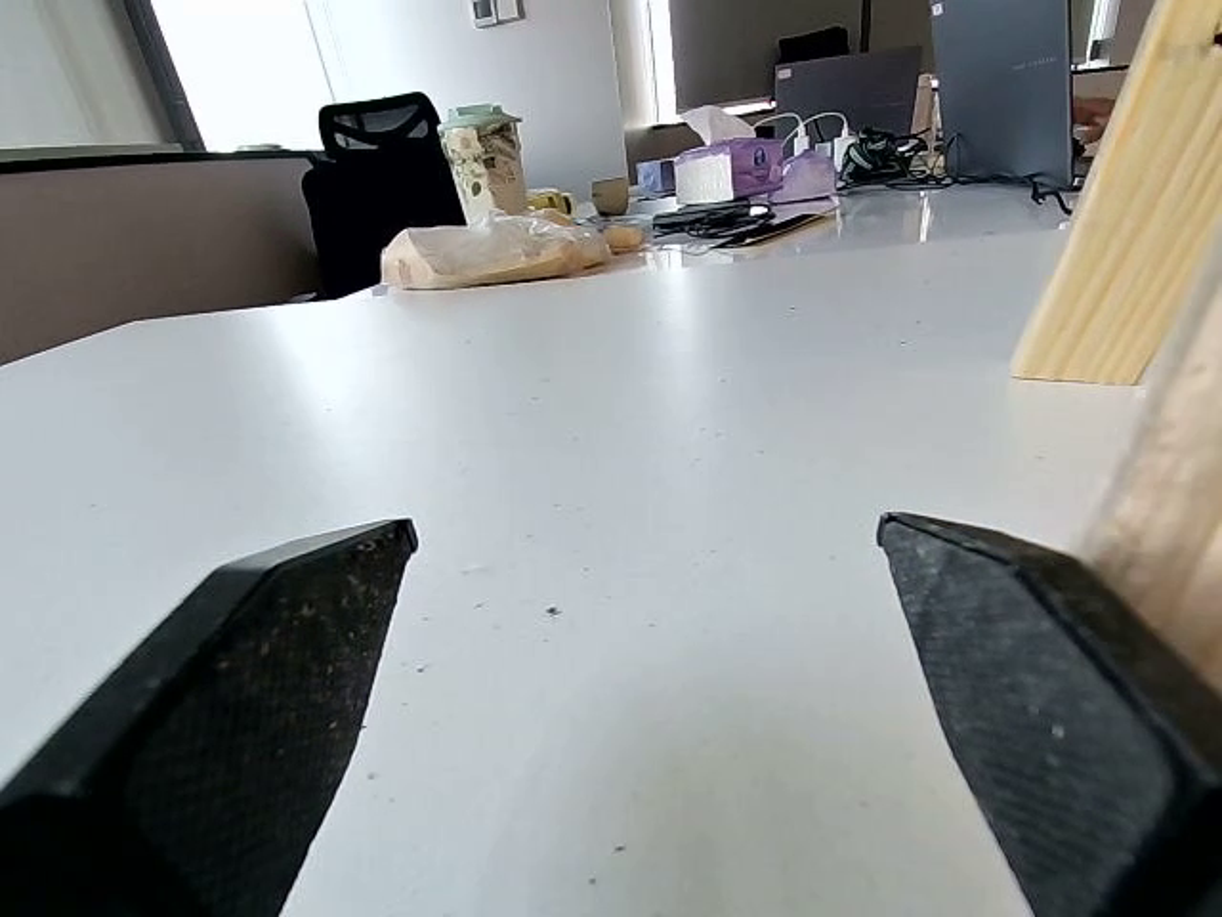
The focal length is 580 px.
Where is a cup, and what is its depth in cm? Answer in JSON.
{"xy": [485, 161], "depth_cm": 61.0}
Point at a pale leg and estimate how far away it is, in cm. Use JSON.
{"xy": [1138, 213], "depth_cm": 17.9}
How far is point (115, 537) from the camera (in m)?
0.195
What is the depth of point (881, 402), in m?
0.211
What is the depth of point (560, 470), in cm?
20.1
